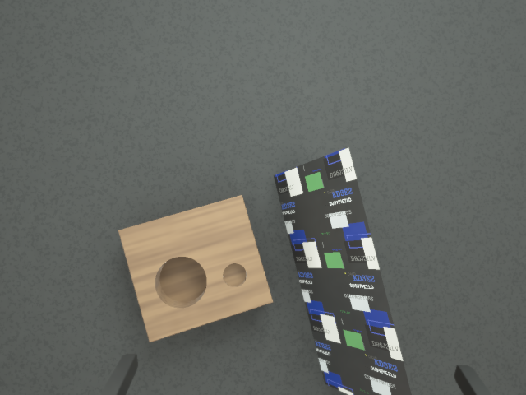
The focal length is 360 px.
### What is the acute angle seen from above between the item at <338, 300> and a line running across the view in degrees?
76 deg

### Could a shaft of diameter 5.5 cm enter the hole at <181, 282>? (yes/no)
no

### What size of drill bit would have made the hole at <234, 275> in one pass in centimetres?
1.5 cm

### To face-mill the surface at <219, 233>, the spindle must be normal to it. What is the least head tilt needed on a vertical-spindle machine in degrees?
0 deg

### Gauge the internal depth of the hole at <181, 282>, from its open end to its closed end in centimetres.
1.7 cm

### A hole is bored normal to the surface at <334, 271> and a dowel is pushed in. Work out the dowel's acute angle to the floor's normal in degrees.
65 deg

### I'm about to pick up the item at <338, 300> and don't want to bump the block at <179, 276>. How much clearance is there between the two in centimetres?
2.5 cm

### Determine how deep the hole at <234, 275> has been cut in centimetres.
0.5 cm

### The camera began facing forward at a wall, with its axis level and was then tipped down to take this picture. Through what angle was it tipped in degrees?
83 deg

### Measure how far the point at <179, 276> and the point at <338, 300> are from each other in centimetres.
10.7 cm

